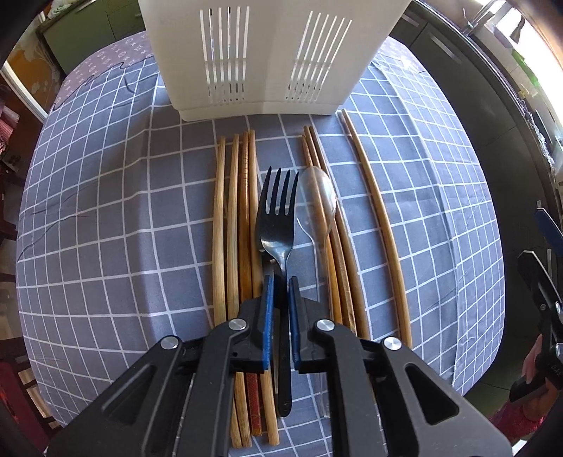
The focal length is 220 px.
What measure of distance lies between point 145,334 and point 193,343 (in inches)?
3.11

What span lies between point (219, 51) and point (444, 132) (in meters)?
0.270

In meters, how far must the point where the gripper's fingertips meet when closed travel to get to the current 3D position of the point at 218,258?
0.041

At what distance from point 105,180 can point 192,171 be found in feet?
0.254

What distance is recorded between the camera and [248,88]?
0.121 m

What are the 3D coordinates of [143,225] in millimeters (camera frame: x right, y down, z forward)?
(-92, -3, 126)

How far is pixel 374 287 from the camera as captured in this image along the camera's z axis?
5.60 inches

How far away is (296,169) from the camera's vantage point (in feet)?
0.491

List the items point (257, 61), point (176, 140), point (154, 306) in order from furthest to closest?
point (176, 140) → point (154, 306) → point (257, 61)

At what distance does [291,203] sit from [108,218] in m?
0.134

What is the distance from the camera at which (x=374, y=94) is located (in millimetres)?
183

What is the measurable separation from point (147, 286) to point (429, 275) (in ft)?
0.718

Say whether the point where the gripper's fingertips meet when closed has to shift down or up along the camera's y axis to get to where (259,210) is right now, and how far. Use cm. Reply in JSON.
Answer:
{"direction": "up", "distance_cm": 4.7}

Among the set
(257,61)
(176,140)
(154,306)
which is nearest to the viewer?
(257,61)

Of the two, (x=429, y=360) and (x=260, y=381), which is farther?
(x=429, y=360)

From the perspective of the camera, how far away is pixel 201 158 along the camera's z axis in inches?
5.56

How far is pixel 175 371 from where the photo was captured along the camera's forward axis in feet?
0.170

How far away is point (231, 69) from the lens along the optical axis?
0.331 feet

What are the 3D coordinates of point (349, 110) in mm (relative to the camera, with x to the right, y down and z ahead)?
(65, -111, 171)

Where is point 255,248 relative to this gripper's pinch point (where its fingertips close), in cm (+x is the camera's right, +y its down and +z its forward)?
(-1.4, -2.4, 0.0)

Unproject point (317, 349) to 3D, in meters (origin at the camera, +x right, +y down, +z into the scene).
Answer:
(0.013, 0.041, 0.065)

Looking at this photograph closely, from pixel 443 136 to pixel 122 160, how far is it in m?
0.340

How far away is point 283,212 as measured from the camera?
132 millimetres

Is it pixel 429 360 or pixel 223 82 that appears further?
pixel 429 360

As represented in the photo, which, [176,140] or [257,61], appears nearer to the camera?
[257,61]

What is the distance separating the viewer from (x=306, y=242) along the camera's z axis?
0.461 ft

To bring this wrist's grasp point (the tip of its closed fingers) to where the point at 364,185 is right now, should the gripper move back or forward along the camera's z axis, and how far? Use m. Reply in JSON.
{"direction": "forward", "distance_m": 0.026}
